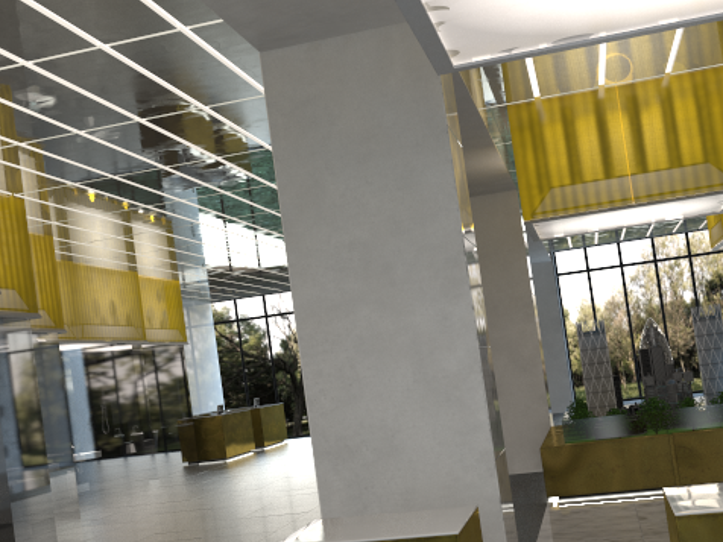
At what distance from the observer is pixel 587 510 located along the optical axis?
18.4m

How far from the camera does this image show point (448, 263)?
1187cm

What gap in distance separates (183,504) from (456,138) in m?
15.9

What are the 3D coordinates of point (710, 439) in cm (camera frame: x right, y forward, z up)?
(487, 1938, -242)

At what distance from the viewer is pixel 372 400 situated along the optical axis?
11.9 meters

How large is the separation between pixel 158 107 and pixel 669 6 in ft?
30.5

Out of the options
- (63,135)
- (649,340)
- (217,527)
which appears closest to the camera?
(63,135)

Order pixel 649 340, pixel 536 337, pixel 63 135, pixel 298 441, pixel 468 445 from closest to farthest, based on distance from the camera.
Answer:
pixel 468 445
pixel 63 135
pixel 649 340
pixel 536 337
pixel 298 441

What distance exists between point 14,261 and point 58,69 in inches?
300

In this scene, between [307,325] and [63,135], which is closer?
[307,325]

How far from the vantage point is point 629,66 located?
18295 millimetres

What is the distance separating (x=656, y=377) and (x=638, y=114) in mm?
5456

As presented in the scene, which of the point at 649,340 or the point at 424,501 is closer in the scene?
the point at 424,501

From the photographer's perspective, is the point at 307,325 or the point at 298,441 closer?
the point at 307,325

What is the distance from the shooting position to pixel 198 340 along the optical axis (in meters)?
50.1

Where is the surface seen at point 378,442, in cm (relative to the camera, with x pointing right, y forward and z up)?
(14, 1187, -156)

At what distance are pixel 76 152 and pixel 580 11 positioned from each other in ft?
38.5

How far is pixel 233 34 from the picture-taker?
1347 cm

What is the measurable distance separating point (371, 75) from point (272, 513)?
12332 millimetres

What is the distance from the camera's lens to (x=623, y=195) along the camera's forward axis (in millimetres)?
19426

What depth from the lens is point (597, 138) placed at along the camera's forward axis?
64.1 ft

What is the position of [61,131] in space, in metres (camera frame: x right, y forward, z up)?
(-3.91, 16.70, 1.84)

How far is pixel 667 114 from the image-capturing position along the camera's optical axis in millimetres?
19389
